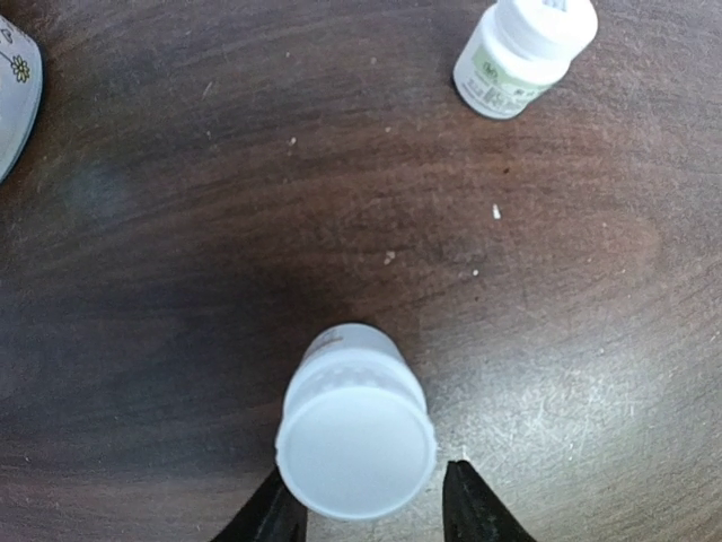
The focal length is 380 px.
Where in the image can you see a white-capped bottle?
(357, 435)

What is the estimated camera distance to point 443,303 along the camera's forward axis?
0.12m

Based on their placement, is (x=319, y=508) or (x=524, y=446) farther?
(x=524, y=446)

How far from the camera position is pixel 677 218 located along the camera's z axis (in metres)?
0.12

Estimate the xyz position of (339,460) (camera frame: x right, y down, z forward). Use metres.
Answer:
(-0.006, 0.032, 0.063)

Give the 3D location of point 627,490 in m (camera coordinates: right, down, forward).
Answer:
(0.116, 0.094, 0.127)

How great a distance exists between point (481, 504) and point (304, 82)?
13.4cm

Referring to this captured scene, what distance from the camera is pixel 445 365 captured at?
12.2cm

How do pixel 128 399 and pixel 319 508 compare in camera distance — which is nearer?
pixel 319 508

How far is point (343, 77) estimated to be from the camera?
0.12 meters

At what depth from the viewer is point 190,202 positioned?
0.383ft

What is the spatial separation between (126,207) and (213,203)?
0.116 feet

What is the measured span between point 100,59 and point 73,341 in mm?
117

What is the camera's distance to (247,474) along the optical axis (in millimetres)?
119

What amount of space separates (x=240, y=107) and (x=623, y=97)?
0.500 ft

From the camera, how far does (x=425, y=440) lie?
0.06 metres

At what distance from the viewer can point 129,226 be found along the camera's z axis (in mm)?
116
